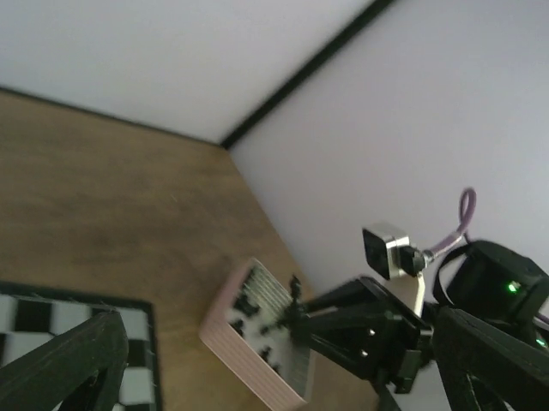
Is the spot at pixel (389,180) farther from the camera than the spot at pixel (65,373), or is it the other way around?
a) the spot at pixel (65,373)
b) the spot at pixel (389,180)
b) the spot at pixel (389,180)
Less than 120 cm between the lens and the spot at pixel (255,32)?
a) No
b) Yes
b) Yes
Need depth of the spot at pixel (71,309) from the camera.
a) 62.3 cm
b) 32.3 cm
c) 231.6 cm
d) 120.1 cm
b) 32.3 cm
Looking at this photo, what's the depth of the spot at pixel (182,215)?
a) 30.9 cm
b) 58.1 cm
b) 58.1 cm
Along the viewing direction, how far away is the spot at pixel (215,82)?
a) 72.1 cm
b) 22.3 cm
c) 12.4 cm
d) 40.1 cm
a) 72.1 cm
Is the separation between the spot at pixel (346,149) and the camera under 200 cm?
a) Yes
b) No
a) Yes
Any idea how far the spot at pixel (389,180) is from the spot at pixel (65,373)?
a) 42.8 cm
b) 78.7 cm
b) 78.7 cm
